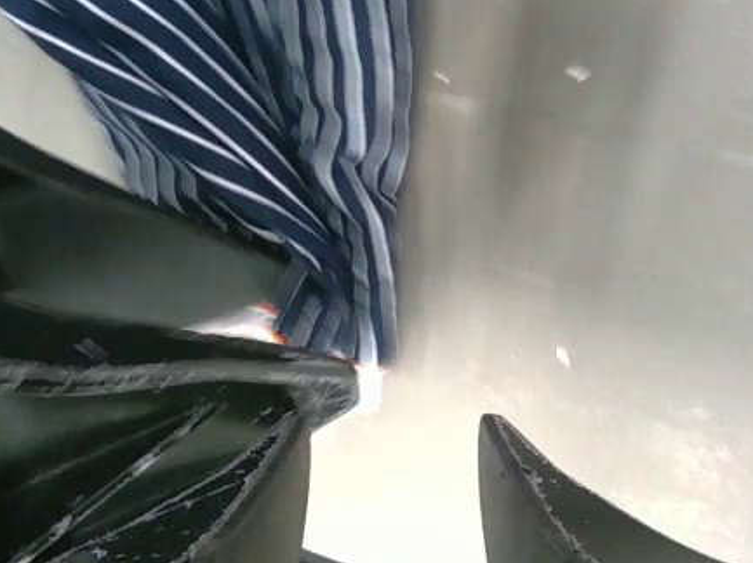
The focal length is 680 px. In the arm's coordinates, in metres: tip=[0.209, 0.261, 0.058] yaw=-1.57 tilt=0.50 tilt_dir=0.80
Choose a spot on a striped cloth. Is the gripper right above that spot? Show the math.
Striped cloth: pixel (233, 44)
Where the gripper would land: (459, 326)
Gap right in the image ≈ -0.050 m
Gap up in the image ≈ 0.072 m
Image right, in the arm's axes = (cos(yaw), sin(yaw)) = (cos(-1.57), sin(-1.57)) = (0.001, -1.000)
Image up, in the arm's axes = (-sin(yaw), cos(yaw)) = (1.000, 0.001)
Move = gap right × image right + gap up × image up = -0.050 × (0.001, -1.000) + 0.072 × (1.000, 0.001) = (0.072, 0.050) m
Goal = tip + move = (0.209, 0.261) + (0.072, 0.050) = (0.281, 0.311) m
Length of the move = √(0.072² + 0.050²) = 0.088 m
Lined up (within 0.02 m)? 0.088 ≥ 0.02, so no
